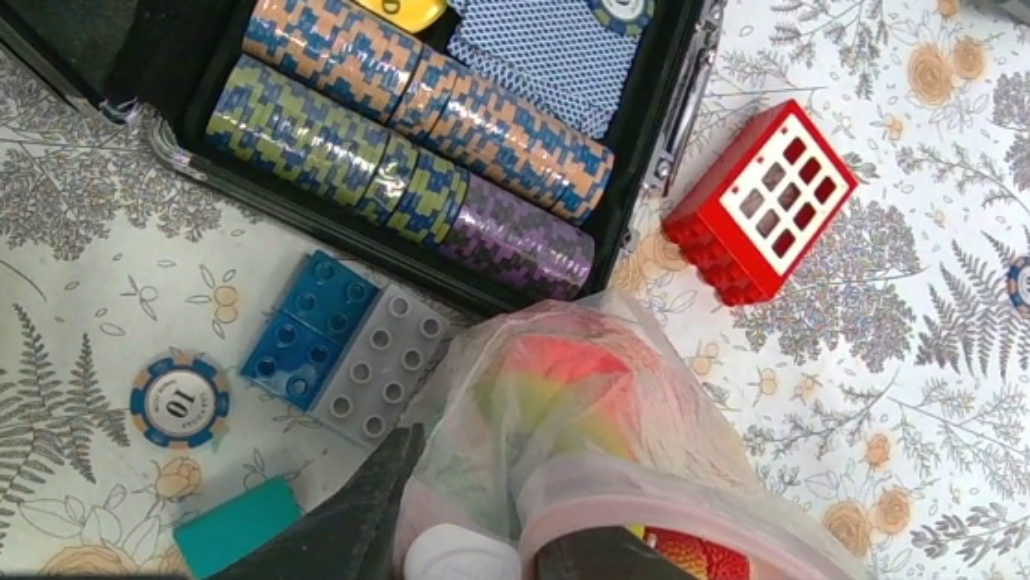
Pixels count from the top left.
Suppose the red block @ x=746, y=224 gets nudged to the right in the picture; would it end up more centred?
No.
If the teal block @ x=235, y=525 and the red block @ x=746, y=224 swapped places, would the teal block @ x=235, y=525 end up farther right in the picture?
Yes.
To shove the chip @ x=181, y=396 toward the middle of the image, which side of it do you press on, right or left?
Left.
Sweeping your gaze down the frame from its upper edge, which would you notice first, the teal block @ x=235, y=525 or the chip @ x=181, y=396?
The chip.
